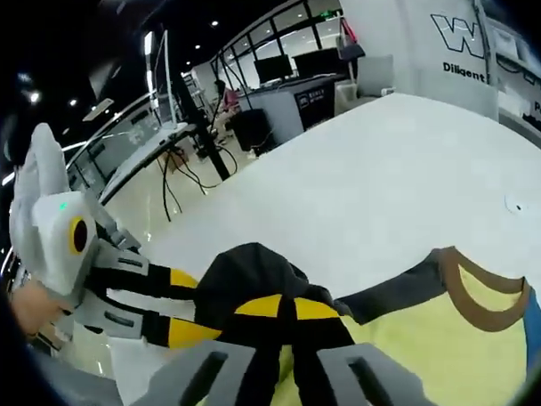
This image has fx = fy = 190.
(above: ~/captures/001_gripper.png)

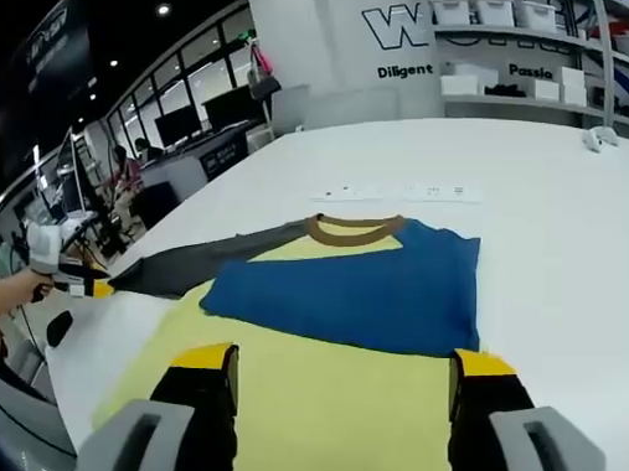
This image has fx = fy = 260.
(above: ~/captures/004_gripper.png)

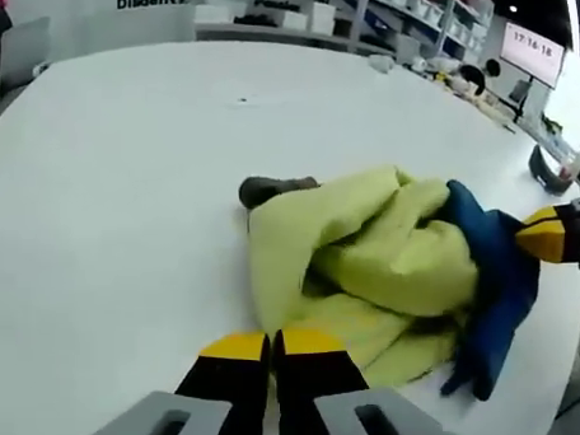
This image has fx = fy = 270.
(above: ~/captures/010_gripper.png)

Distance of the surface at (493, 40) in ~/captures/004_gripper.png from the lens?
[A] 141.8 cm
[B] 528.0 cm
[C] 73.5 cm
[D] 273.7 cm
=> [A]
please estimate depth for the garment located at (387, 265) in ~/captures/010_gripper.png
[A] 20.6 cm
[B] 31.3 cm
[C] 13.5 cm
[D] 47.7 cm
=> [C]
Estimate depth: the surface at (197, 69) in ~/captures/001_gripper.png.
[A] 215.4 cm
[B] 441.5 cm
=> [B]
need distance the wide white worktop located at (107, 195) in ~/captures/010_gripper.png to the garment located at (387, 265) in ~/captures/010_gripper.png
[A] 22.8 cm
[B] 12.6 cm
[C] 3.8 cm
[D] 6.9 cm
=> [A]
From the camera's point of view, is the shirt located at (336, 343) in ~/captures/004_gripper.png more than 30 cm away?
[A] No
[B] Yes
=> [A]
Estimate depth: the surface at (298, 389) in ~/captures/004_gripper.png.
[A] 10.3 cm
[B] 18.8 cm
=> [B]
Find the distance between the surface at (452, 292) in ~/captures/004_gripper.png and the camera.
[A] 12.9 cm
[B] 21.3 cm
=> [B]
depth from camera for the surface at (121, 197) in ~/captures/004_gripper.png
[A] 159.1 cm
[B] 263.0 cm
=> [B]
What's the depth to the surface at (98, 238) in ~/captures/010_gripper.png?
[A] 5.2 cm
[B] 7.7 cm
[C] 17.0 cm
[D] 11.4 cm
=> [C]
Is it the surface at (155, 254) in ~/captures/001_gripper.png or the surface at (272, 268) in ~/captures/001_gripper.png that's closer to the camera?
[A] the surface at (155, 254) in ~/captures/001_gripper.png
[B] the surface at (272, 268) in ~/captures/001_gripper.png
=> [B]
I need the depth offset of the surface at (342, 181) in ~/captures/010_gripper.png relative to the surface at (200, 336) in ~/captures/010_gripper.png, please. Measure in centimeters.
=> 2.5 cm
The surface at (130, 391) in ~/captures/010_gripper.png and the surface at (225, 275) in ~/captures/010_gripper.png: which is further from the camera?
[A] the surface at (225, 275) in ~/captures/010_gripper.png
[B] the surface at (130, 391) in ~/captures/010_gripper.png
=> [A]
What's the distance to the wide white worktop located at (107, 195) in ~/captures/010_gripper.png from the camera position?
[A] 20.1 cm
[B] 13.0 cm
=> [A]
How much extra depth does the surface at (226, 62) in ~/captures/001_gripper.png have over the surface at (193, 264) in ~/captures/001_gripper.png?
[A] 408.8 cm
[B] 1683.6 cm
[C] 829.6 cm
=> [A]
